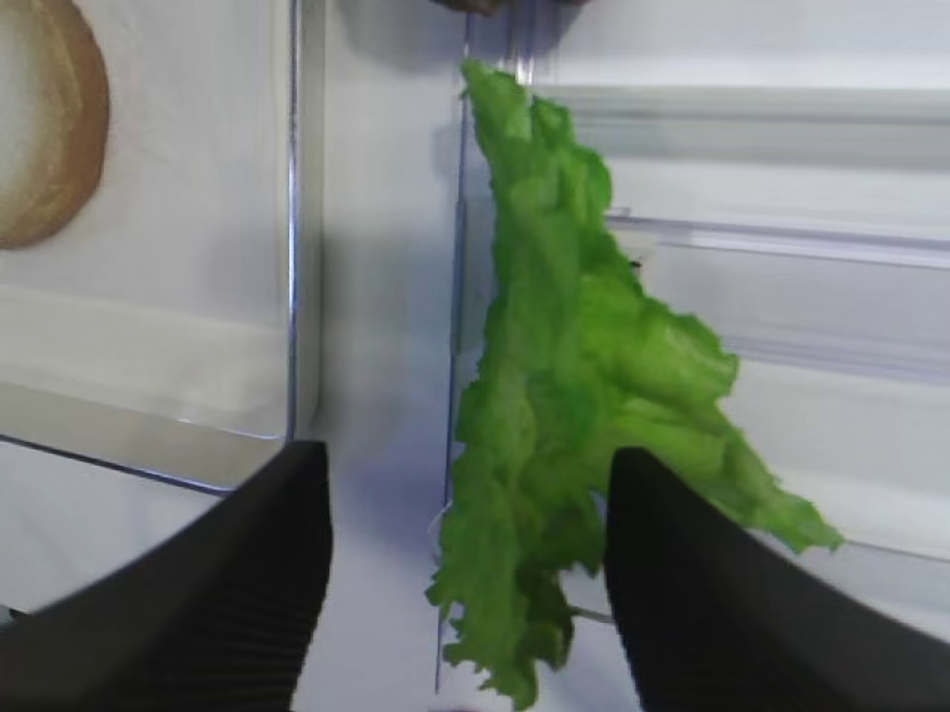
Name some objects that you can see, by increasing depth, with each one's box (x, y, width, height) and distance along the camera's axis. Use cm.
1. clear plastic container: [454, 0, 496, 620]; 17.7 cm
2. bread slice: [0, 0, 110, 248]; 23.3 cm

